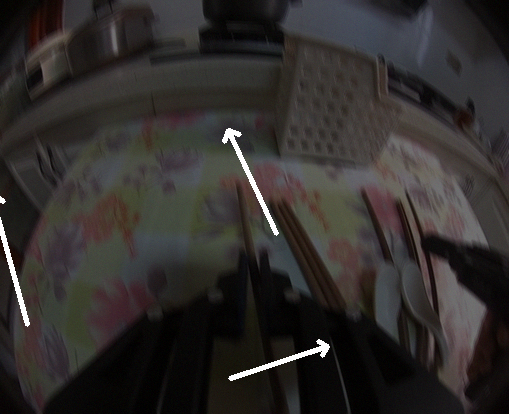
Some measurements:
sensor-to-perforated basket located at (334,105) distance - 0.17 m.
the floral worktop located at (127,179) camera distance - 0.20 m.
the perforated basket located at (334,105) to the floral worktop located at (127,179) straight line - 0.25 m.
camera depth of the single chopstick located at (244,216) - 0.17 m.
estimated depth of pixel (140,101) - 0.25 m.
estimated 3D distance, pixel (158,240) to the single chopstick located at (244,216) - 0.08 m.
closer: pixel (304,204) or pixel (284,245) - Pixel (284,245).
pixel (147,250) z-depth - 0.15 m.
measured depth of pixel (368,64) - 0.13 m.
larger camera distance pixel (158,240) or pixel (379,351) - Pixel (158,240).
